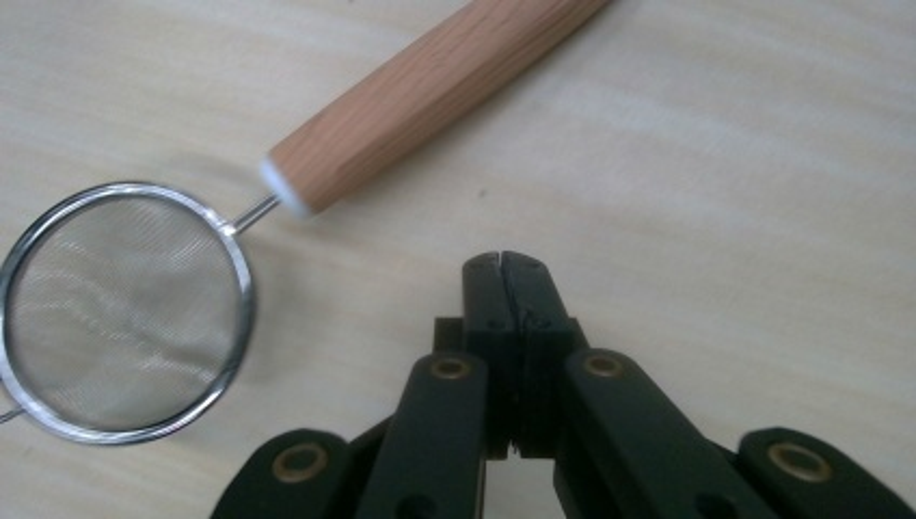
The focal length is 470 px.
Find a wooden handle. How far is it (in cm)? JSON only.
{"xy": [465, 59], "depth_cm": 12.8}
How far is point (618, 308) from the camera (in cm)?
14.1
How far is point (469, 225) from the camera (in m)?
0.145
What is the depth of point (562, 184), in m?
0.142
